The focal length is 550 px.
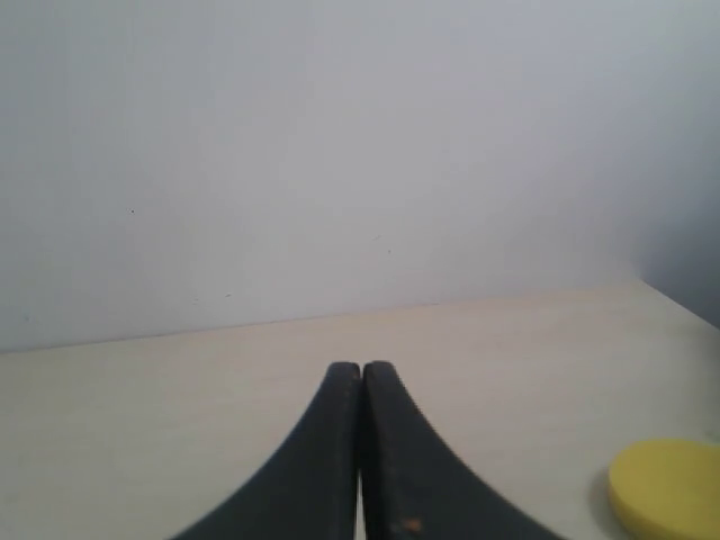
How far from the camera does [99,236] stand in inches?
26.56

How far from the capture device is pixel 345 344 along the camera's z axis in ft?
2.146

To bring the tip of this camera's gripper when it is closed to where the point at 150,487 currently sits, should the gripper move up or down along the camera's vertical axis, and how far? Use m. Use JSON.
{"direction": "down", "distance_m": 0.162}

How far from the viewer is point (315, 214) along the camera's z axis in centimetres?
68.6

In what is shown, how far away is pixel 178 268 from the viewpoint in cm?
69.6

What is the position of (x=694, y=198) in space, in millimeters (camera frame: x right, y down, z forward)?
(435, -65, 725)

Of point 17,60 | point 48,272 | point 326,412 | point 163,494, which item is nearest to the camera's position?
point 326,412

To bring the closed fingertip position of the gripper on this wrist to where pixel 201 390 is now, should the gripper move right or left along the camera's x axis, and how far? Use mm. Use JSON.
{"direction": "left", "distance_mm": 164}

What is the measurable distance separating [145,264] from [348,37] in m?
0.366

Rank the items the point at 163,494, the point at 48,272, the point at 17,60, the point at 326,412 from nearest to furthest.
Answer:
1. the point at 326,412
2. the point at 163,494
3. the point at 17,60
4. the point at 48,272

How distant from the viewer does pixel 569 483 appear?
1.384 ft

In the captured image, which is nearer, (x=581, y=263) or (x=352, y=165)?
(x=352, y=165)

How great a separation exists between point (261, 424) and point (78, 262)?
33.5 centimetres

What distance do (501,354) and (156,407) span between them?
36.4 cm

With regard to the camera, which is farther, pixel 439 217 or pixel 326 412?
pixel 439 217

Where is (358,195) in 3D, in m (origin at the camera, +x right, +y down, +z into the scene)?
(0.000, -0.066, 0.682)

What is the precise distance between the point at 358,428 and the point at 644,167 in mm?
716

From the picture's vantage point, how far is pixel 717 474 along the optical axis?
0.389 meters

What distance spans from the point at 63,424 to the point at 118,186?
268 millimetres

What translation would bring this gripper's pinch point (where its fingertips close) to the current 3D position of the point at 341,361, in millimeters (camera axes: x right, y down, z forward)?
(-19, 95, 498)

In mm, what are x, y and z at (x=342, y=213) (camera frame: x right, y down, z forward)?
(-20, -44, 688)

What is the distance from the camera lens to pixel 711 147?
70.1cm

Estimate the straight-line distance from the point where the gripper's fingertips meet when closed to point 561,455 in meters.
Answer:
0.394

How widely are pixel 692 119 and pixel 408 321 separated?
426 millimetres

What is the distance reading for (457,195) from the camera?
27.27 inches

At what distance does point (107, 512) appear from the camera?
43.0 cm

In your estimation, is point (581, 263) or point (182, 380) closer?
point (182, 380)
